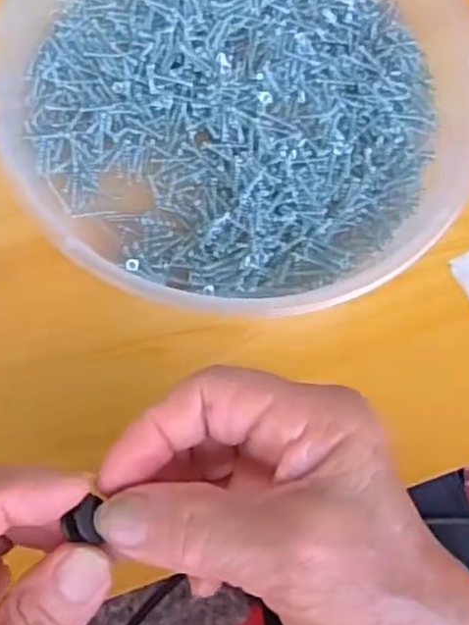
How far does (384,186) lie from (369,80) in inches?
2.36

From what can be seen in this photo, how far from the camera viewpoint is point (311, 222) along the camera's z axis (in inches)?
12.90

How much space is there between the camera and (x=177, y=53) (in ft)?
1.12

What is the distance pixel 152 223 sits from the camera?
0.32m

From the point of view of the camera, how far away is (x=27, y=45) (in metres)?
0.34

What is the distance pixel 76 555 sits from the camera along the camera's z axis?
202 millimetres

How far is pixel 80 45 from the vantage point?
350mm

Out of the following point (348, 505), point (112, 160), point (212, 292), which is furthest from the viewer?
point (112, 160)

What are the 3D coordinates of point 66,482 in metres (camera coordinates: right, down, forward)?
(-0.049, 0.050, 0.202)

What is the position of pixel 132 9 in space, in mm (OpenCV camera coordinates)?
(-54, -161, 359)

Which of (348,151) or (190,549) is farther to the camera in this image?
(348,151)

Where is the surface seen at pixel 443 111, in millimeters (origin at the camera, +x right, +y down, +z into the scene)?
(105, -102, 349)

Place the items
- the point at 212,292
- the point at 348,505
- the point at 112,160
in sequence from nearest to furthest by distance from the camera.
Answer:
the point at 348,505 < the point at 212,292 < the point at 112,160

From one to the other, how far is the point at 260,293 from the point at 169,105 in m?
0.11

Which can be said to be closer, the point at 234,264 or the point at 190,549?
the point at 190,549

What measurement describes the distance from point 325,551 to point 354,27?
28.1 centimetres

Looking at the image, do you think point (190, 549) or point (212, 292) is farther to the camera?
point (212, 292)

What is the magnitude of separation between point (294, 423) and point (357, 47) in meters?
0.24

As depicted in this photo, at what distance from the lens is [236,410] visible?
20.8cm

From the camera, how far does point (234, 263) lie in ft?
1.03

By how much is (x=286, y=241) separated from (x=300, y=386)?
12.7 cm

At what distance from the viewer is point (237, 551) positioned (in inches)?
7.38
